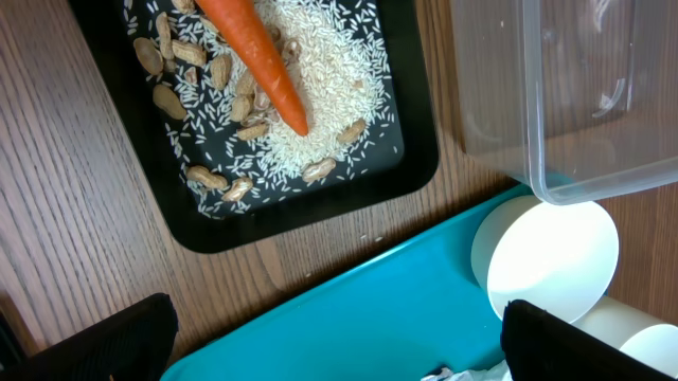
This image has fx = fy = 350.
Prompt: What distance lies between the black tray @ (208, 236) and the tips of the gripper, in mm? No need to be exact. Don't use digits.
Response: one hundred seventy-four millimetres

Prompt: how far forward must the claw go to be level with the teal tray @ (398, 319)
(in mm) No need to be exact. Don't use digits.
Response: one hundred sixty millimetres

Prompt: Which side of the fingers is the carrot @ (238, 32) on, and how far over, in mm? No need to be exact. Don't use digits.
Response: fifty-nine millimetres to the left

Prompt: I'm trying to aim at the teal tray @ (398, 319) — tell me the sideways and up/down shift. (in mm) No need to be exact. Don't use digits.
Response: fifty-four millimetres to the right / one hundred seventy-two millimetres down

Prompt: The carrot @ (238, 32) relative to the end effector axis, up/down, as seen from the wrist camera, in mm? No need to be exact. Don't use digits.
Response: sixty-eight millimetres up

